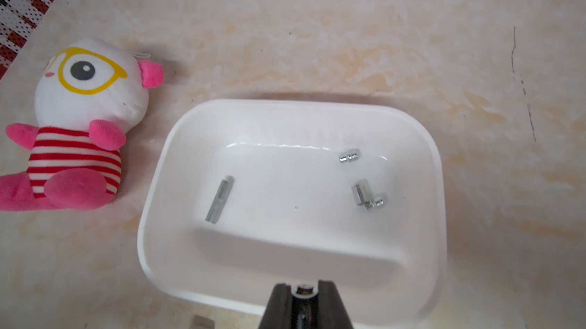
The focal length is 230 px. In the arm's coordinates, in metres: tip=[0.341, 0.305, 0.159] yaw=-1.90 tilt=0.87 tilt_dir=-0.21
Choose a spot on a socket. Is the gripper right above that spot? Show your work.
Socket: at (302, 328)
Spot straight below the gripper: (303, 301)
Gap right in the image ~ 0.002 m
Gap up in the image ~ -0.006 m
Image right, in the arm's axes = (cos(yaw), sin(yaw)) = (cos(-1.90), sin(-1.90)) = (-0.323, -0.946)
Image up, in the arm's axes = (-sin(yaw), cos(yaw)) = (0.946, -0.323)
Move = gap right * image right + gap up * image up = 0.002 * (-0.323, -0.946) + (-0.006) * (0.946, -0.323) = (-0.006, 0.000) m
New position = tip + move = (0.341, 0.305) + (-0.006, 0.000) = (0.335, 0.305) m
Length of the move = sqrt((-0.006)**2 + 0.000**2) = 0.006 m
Lined up (within 0.02 m)? 0.006 < 0.02, so yes
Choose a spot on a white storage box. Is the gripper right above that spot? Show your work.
White storage box: at (291, 106)
Spot straight below the gripper: (303, 301)
Gap right in the image ~ -0.023 m
Gap up in the image ~ 0.148 m
Image right, in the arm's axes = (cos(yaw), sin(yaw)) = (cos(-1.90), sin(-1.90)) = (-0.323, -0.946)
Image up, in the arm's axes = (-sin(yaw), cos(yaw)) = (0.946, -0.323)
Move = gap right * image right + gap up * image up = -0.023 * (-0.323, -0.946) + 0.148 * (0.946, -0.323) = (0.147, -0.026) m
New position = tip + move = (0.341, 0.305) + (0.147, -0.026) = (0.488, 0.279) m
Length of the move = sqrt(0.147**2 + (-0.026)**2) = 0.149 m
Lined up (within 0.02 m)? 0.149 >= 0.02, so no
